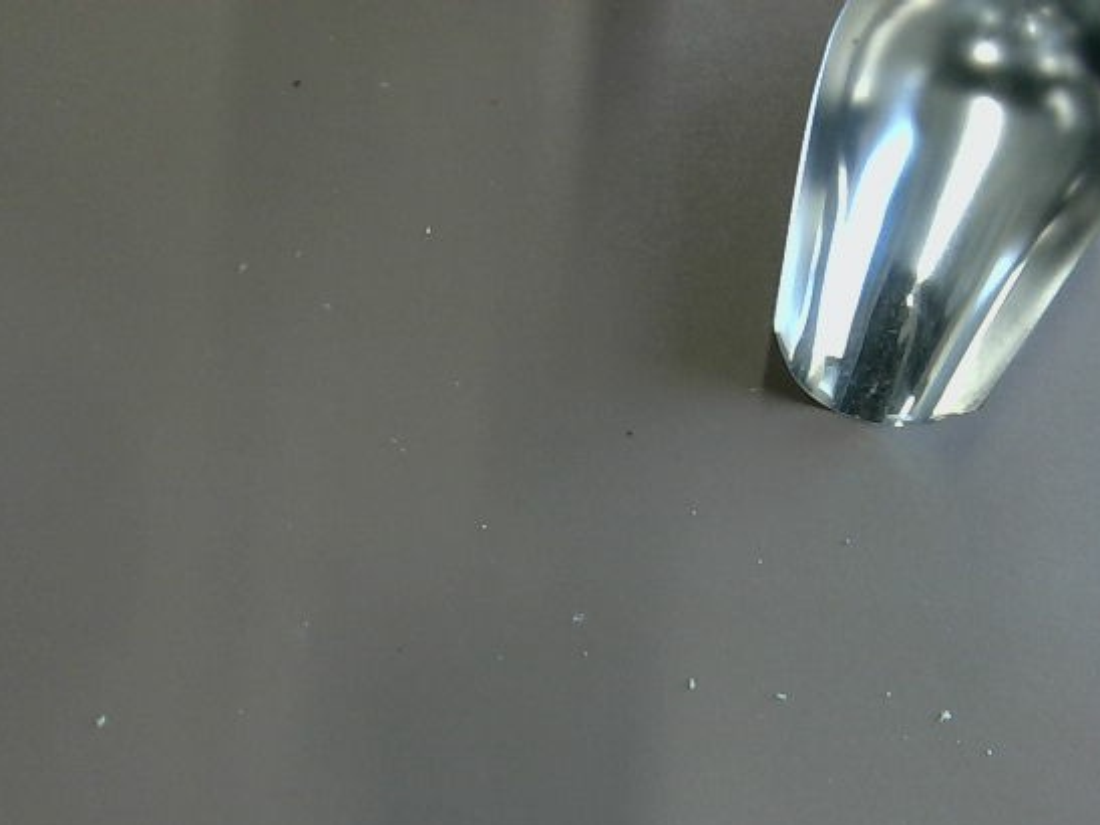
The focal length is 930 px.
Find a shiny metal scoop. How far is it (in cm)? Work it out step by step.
Pixel: (968, 202)
Edge pixels: (796, 171), (1099, 227)
Size in pixels = √((1099 − 796)² + (227 − 171)²) = 308 px
Real size ≈ 9.1 cm
Distance from the camera = focal length × real size / size in pixels = 930 × 9.1 / 308 = 27.5 cm
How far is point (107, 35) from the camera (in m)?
0.324
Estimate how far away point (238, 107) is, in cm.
32.0
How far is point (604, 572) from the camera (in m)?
0.305
